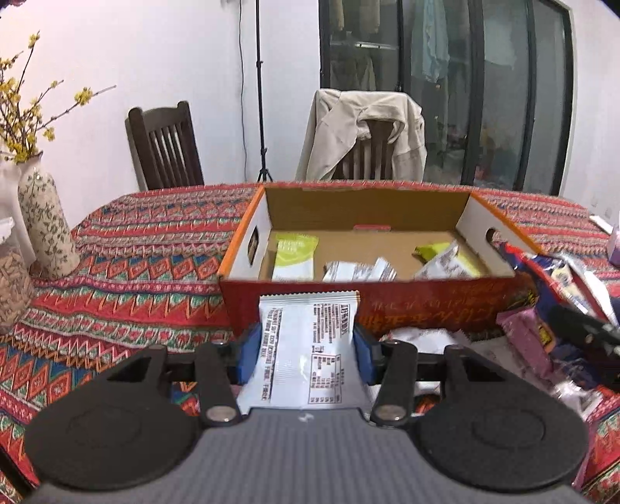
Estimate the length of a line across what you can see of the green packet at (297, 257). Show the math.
Real span ≈ 4.2 cm
Edges: (276, 256), (313, 259)
Apparent span = √((313 - 276)² + (259 - 256)²) = 37 px
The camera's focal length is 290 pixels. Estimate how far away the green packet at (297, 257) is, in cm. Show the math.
Distance from the camera = focal length · real span / apparent span = 290 · 4.2 / 37 = 32.9 cm
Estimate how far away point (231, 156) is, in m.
1.524
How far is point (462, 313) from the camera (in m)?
0.227
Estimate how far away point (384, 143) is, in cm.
120.1
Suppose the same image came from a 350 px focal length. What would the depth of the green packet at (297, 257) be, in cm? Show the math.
Distance from the camera = focal length · real span / apparent span = 350 · 4.2 / 37 = 39.7 cm
